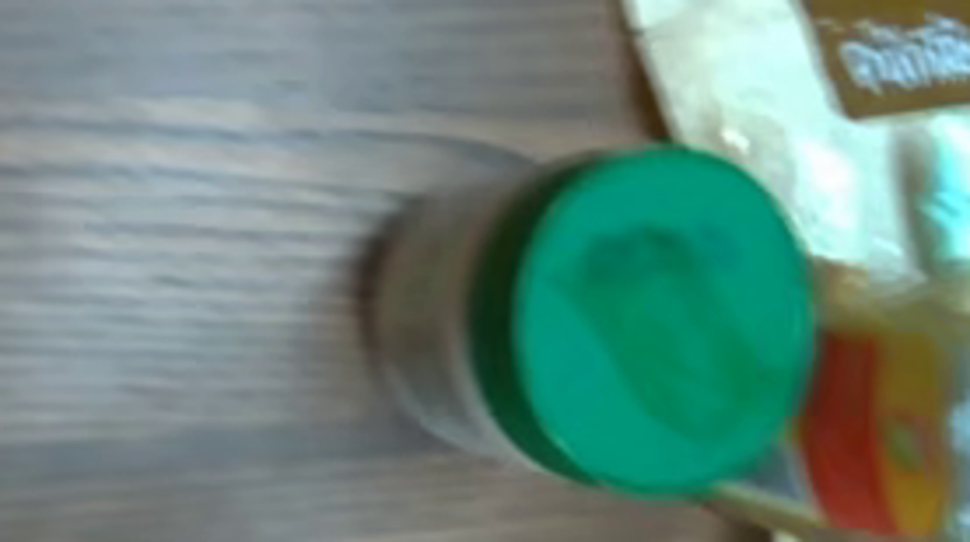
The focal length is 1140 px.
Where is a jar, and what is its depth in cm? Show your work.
Location: (590, 326)
Edges: (593, 159), (593, 484)
Apparent size = 484 - 159 = 325 px
True size ≈ 5.9 cm
Depth = focal length · true size / apparent size = 1140 · 5.9 / 325 = 20.7 cm
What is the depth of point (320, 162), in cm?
26.5
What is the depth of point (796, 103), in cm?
29.3
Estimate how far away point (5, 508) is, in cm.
24.0
